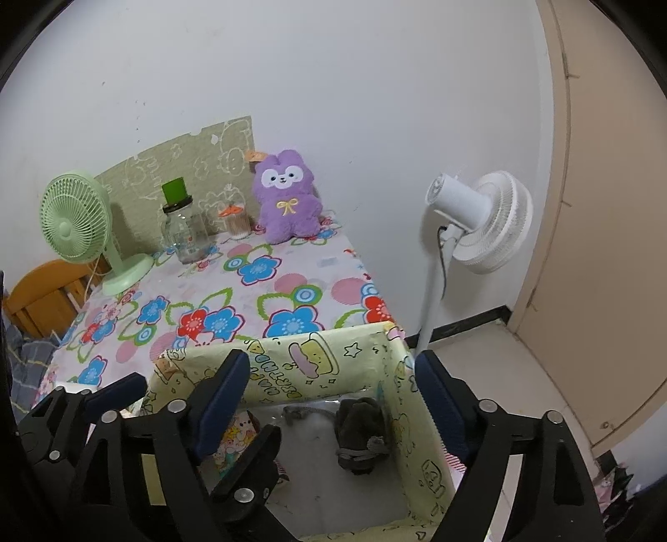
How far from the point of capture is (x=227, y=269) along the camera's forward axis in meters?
0.47

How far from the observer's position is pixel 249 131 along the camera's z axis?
508 mm

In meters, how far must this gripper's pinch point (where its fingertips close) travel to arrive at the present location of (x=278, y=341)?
0.07

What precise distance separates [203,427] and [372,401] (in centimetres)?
14.0

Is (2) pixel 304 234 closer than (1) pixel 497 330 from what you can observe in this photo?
Yes

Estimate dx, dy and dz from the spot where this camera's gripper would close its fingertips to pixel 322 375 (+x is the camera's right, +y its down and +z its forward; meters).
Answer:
(-0.009, 0.036, 0.071)

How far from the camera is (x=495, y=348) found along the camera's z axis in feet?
3.42

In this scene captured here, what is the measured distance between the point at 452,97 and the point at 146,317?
2.991 ft

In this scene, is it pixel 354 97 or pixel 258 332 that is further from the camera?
pixel 354 97

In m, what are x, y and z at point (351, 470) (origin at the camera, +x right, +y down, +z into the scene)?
(0.015, 0.138, 0.156)

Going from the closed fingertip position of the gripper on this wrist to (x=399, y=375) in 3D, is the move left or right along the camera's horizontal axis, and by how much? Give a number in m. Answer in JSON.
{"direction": "right", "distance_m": 0.043}

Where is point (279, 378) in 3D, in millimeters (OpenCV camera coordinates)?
(-43, 76, 199)

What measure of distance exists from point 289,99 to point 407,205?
44.0cm

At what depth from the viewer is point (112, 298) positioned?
0.45 m

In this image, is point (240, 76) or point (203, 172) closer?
point (240, 76)

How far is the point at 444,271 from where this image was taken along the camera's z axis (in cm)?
65.6

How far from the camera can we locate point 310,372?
197 millimetres

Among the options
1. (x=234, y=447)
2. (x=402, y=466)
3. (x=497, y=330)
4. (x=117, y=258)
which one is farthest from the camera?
(x=497, y=330)

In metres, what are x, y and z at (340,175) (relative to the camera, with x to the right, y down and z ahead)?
(0.024, -0.284, 0.620)

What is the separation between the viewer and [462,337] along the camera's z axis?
1.13 metres

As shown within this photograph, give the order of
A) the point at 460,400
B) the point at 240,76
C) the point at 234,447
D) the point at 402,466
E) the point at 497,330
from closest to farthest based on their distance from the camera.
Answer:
the point at 460,400
the point at 402,466
the point at 234,447
the point at 240,76
the point at 497,330

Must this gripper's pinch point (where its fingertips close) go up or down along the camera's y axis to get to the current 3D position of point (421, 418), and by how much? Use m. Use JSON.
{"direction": "down", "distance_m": 0.038}

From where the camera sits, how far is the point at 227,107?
1.504ft

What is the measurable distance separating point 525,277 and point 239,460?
1.28 metres

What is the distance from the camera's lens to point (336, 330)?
185 millimetres

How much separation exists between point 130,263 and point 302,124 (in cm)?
56.3

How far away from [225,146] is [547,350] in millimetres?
1445
